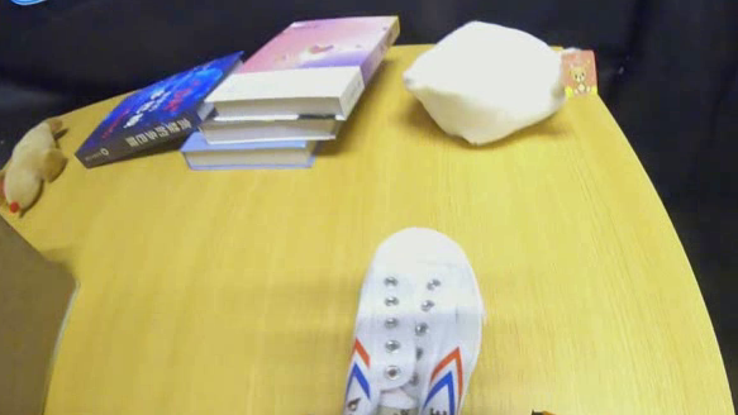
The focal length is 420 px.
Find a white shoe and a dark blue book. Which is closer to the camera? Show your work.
White shoe: pixel (406, 382), depth: about 22.8 cm
Dark blue book: pixel (157, 110), depth: about 43.7 cm
Comparison: 22.8 < 43.7
Answer: white shoe
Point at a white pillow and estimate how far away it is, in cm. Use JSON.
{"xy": [487, 81], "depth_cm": 36.3}
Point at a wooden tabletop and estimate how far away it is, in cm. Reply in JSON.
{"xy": [214, 295], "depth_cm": 33.3}
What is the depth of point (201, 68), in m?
0.502
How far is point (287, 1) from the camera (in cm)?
57.9
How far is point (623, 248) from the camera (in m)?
0.330
